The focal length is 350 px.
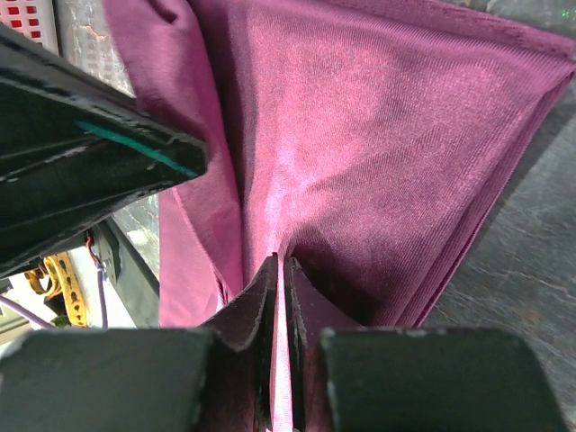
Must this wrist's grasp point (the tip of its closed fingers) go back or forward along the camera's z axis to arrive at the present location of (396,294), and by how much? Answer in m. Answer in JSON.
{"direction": "back", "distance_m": 0.040}

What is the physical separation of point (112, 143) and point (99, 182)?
0.043ft

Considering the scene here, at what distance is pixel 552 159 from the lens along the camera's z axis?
0.07 metres

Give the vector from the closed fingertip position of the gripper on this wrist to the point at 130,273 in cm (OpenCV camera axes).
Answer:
(-16.7, 4.0, 23.3)

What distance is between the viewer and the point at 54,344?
0.03 m

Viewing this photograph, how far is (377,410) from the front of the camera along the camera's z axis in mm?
33

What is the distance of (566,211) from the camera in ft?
0.25

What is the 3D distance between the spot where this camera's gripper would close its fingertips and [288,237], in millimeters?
14

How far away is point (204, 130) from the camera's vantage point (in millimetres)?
132

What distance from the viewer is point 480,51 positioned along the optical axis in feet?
0.24

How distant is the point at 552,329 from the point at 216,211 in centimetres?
12.3

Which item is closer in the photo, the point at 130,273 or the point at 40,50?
the point at 40,50

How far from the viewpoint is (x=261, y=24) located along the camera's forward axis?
12.1 centimetres

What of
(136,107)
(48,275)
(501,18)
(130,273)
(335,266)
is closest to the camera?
(501,18)

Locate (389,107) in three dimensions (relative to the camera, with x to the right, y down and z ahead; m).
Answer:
(0.027, -0.029, 0.093)

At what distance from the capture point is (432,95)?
0.08m

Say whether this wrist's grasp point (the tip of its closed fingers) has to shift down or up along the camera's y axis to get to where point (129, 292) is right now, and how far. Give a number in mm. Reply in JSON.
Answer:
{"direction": "down", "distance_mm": 67}

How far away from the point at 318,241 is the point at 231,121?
0.06 metres

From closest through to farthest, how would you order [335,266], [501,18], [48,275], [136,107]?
1. [501,18]
2. [136,107]
3. [335,266]
4. [48,275]

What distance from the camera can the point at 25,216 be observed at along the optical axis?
9.8cm

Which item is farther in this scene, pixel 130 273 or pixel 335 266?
pixel 130 273

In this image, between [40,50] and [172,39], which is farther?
[172,39]

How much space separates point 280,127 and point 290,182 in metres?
0.02

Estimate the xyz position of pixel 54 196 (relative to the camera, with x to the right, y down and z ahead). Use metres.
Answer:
(-0.066, -0.006, 0.100)

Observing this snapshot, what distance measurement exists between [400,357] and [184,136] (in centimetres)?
9.9

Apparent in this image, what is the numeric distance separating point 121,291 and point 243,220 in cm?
34.0

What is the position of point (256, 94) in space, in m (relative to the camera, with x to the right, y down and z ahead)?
(-0.011, -0.046, 0.133)
